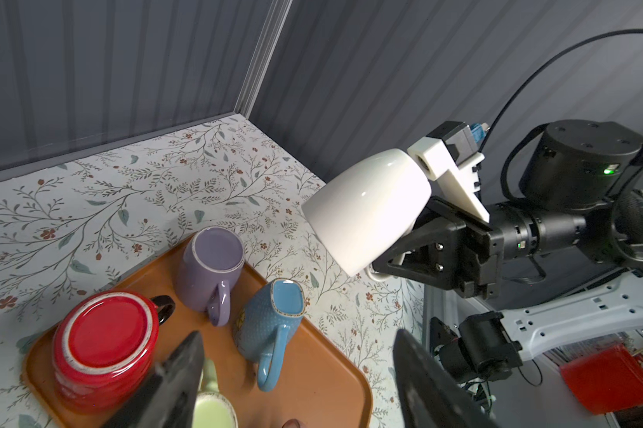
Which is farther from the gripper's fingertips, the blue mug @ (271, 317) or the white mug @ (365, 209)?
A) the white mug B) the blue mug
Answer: B
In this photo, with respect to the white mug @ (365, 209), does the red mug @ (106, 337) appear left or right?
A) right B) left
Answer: B
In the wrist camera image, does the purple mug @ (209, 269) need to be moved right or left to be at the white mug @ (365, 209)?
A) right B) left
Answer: A
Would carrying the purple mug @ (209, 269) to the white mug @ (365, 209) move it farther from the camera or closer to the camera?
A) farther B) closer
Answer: B
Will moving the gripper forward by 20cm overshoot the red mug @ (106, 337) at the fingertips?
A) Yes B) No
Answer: A
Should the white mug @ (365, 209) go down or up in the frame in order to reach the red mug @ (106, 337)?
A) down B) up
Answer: A
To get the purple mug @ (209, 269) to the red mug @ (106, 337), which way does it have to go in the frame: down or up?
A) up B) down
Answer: B
